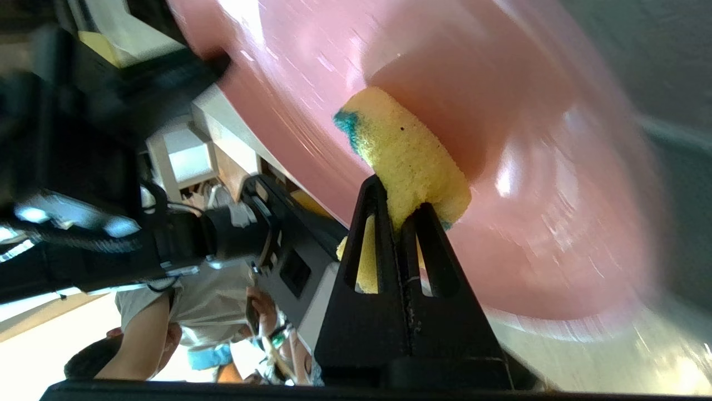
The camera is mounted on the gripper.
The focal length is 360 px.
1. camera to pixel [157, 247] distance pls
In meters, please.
0.412 meters
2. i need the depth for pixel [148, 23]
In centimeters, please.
66.7 centimeters
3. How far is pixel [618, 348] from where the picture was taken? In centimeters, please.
20.3 centimeters
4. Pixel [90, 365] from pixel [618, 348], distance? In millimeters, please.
1032 millimeters
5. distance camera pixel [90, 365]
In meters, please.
0.824 meters
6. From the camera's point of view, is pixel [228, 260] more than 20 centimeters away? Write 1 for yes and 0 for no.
1
